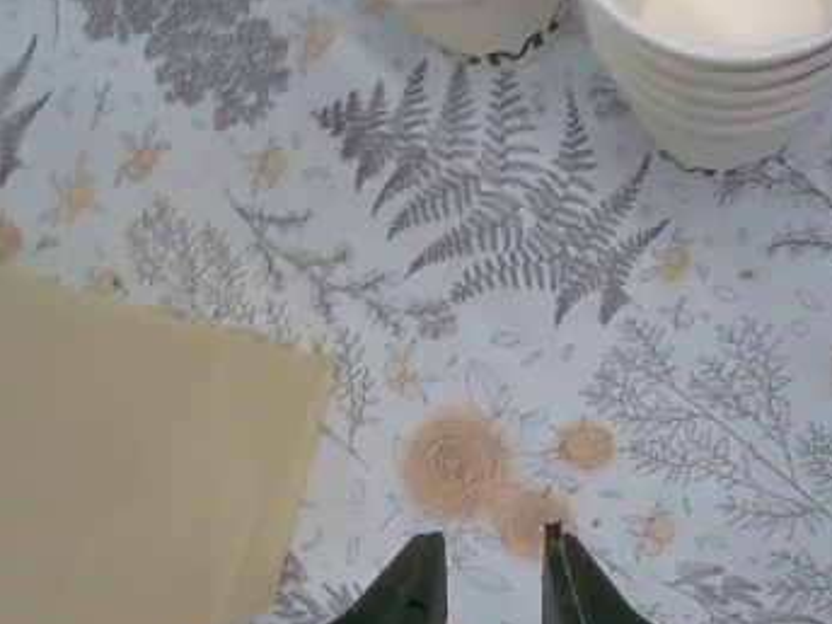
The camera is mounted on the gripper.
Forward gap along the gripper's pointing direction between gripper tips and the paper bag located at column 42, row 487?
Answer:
Roughly 2.2in.
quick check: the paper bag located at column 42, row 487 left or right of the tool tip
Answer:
Left.
